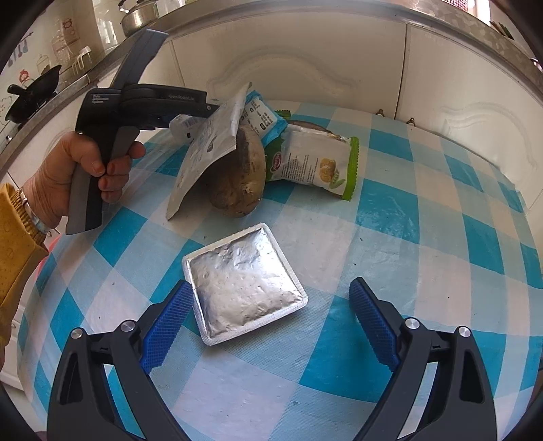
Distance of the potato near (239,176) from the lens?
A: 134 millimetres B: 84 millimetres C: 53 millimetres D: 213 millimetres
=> A: 134 millimetres
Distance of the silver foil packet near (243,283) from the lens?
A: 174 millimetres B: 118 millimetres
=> B: 118 millimetres
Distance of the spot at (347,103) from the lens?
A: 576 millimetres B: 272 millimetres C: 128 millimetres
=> B: 272 millimetres
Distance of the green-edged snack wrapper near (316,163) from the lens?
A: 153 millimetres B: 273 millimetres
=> A: 153 millimetres
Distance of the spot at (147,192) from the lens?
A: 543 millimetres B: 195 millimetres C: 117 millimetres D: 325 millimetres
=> B: 195 millimetres
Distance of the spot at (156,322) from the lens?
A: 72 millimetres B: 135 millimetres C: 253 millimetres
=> A: 72 millimetres
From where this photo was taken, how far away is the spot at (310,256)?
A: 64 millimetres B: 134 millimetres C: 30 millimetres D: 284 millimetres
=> B: 134 millimetres
